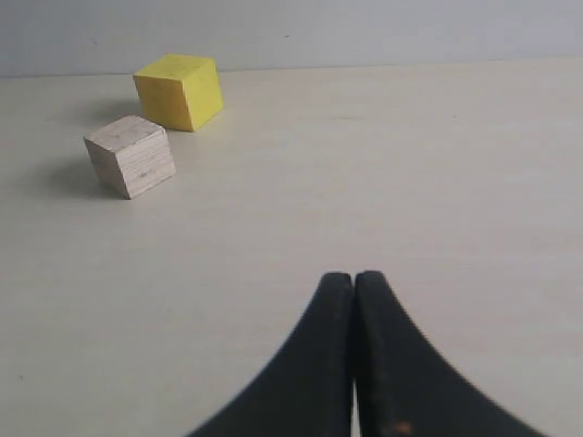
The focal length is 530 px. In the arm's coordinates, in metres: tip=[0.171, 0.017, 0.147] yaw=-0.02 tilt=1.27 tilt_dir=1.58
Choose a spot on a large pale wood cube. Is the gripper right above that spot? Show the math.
Large pale wood cube: at (128, 151)
Spot straight below the gripper: below the picture
Error right in the picture ≈ -0.192 m
Error up in the picture ≈ 0.292 m
Picture right, in the arm's axes = (cos(yaw), sin(yaw)) = (cos(-0.02), sin(-0.02)) = (1.000, -0.020)
Picture up, in the arm's axes = (-sin(yaw), cos(yaw)) = (0.020, 1.000)
Move = error right · picture right + error up · picture up = -0.192 · (1.000, -0.020) + 0.292 · (0.020, 1.000) = (-0.186, 0.296) m
Goal = tip + move = (0.171, 0.017) + (-0.186, 0.296) = (-0.015, 0.313) m
Distance to move = √((-0.186)² + 0.296²) = 0.350 m
Lined up (within 0.02 m)? 0.350 ≥ 0.02, so no
